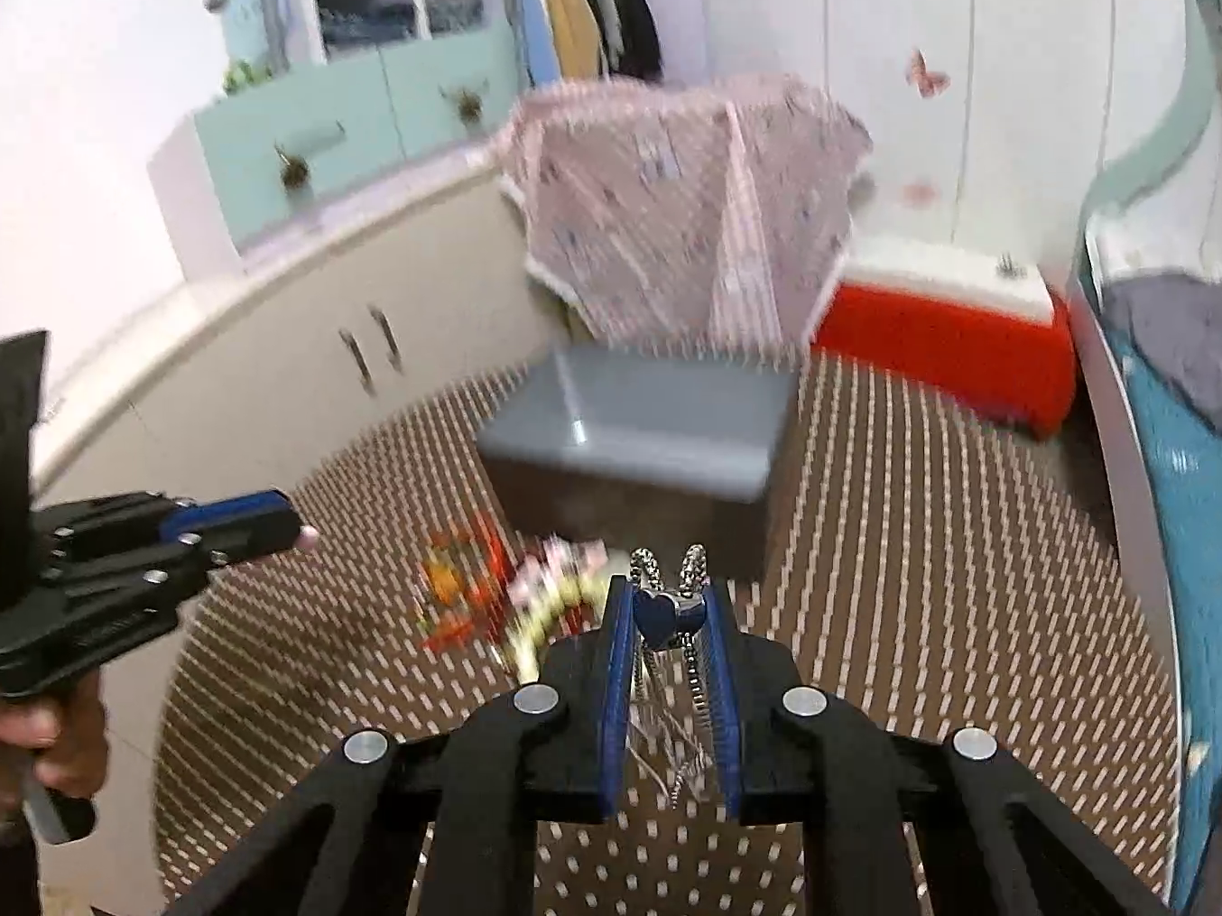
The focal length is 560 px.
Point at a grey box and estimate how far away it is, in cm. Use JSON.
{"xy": [623, 449], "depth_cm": 23.9}
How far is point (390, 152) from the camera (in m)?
0.801
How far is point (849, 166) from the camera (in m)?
1.173
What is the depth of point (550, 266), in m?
1.082
